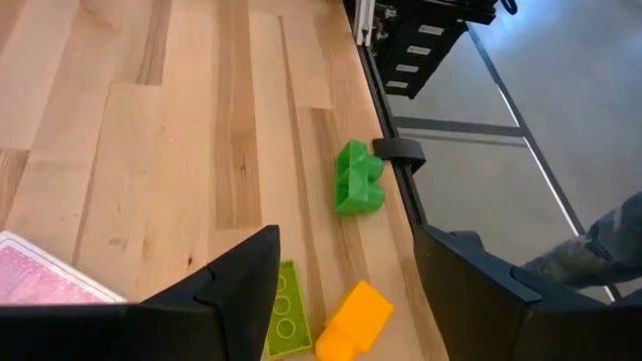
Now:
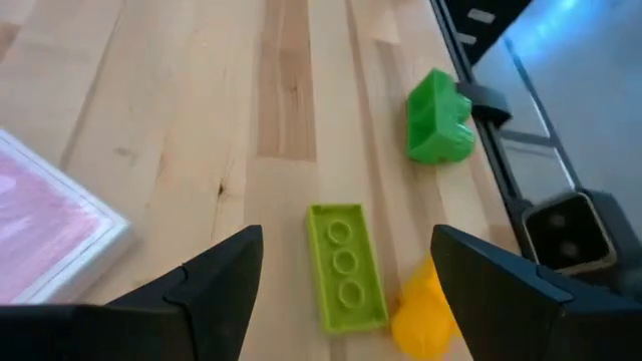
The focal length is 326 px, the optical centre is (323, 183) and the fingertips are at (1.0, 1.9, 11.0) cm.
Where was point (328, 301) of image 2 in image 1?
[269, 335]
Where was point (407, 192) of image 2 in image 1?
[334, 240]
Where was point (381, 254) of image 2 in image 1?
[311, 293]
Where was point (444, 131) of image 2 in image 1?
[356, 195]
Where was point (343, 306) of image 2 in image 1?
[280, 337]
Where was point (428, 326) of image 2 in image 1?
[339, 348]
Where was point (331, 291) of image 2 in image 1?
[271, 327]
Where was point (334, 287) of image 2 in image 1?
[273, 324]
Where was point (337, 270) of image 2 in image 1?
[275, 312]
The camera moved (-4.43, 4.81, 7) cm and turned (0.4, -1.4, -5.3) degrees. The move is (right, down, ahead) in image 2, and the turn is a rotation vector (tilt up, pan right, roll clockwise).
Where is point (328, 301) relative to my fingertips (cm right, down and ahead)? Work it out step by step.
In image 1: (269, 335)
Lens distortion: small
Corrected for the turn = (269, 335) rotated by (-0.4, 1.4, 5.3) degrees = (263, 332)
Disparity in x = 263 - 328 = -65 px
Pixels from centre = 263 - 323 = -60 px
Depth = (focal length * move right - pixels from centre * move ahead) / disparity = (326 * (-4.43) - (-60) * 7) / (-65) = (-1444.18 - (-420)) / (-65) = -1024.18 / (-65) = 15.8 cm
Right of the camera = (x - centre x) * depth / focal length = (328 - 323) * 15.8 / 326 = 0.2 cm
Down from the camera = (y - centre y) * depth / focal length = (301 - 183) * 15.8 / 326 = 5.7 cm
Offset = (right, down, depth) - fingertips = (0.2, 5.7, 15.8) - (1.0, 1.9, 11.0) = (-0.8, 3.8, 4.8) cm
Between the fingers? no
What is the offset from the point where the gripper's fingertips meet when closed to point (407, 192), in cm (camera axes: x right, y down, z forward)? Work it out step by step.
In image 1: (334, 240)
Lens distortion: small
Corrected for the turn = (334, 240) rotated by (-0.4, 1.4, 5.3) degrees = (337, 244)
Disparity in x = 337 - 407 = -70 px
Pixels from centre = 337 - 323 = 14 px
Depth = (focal length * move right - pixels from centre * move ahead) / disparity = (326 * (-4.43) - 14 * 7) / (-70) = (-1444.18 - 98) / (-70) = -1542.18 / (-70) = 22.0 cm
Right of the camera = (x - centre x) * depth / focal length = (407 - 323) * 22.0 / 326 = 5.7 cm
Down from the camera = (y - centre y) * depth / focal length = (192 - 183) * 22.0 / 326 = 0.6 cm
Offset = (right, down, depth) - fingertips = (5.7, 0.6, 22.0) - (1.0, 1.9, 11.0) = (4.7, -1.3, 11.0) cm
Between the fingers? no
